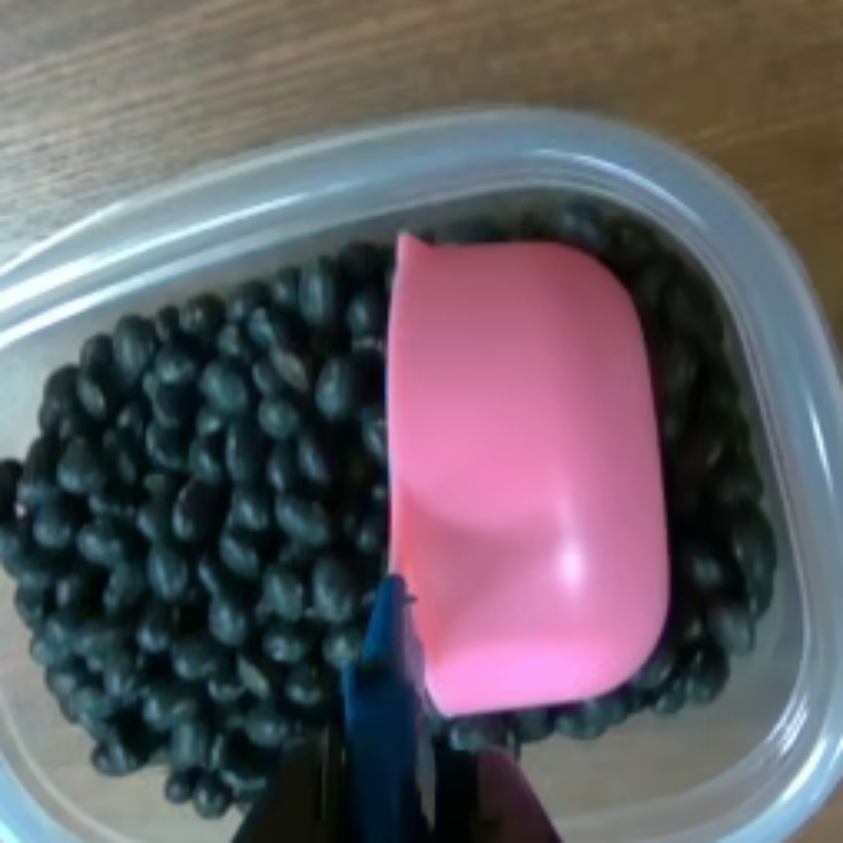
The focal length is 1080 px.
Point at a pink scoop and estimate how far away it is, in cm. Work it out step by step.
Position in the image: (522, 439)
Edges: (516, 242), (536, 706)
Size in pixels = sqrt((536 - 516)^2 + (706 - 242)^2) = 464 px
Actual size: about 6.5 cm
Depth = focal length * actual size / size in pixels = 1080 * 6.5 / 464 = 15.1 cm
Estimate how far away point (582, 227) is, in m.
0.169
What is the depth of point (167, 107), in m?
0.238
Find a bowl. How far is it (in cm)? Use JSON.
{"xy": [675, 794], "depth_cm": 16.3}
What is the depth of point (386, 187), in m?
0.155
